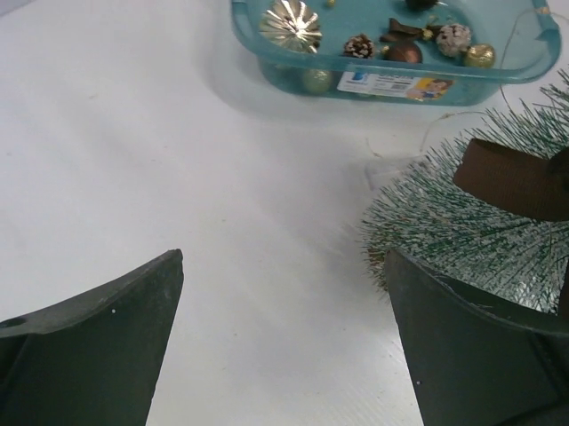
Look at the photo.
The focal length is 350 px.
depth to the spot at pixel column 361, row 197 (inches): 15
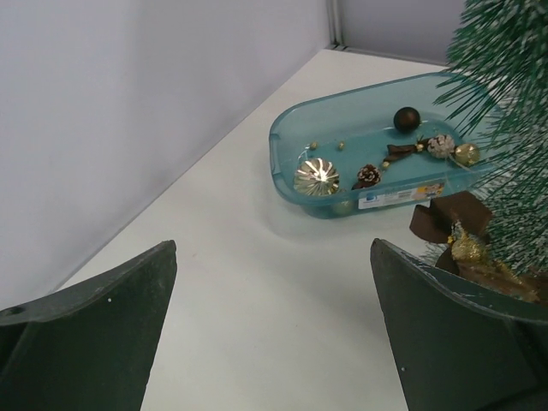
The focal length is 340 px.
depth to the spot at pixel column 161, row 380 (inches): 18
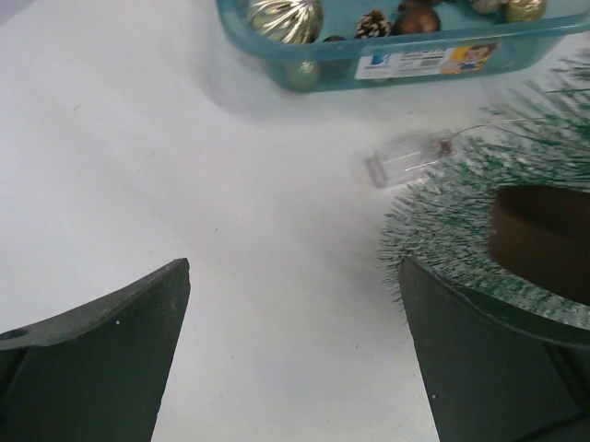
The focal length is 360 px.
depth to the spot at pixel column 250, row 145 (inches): 15
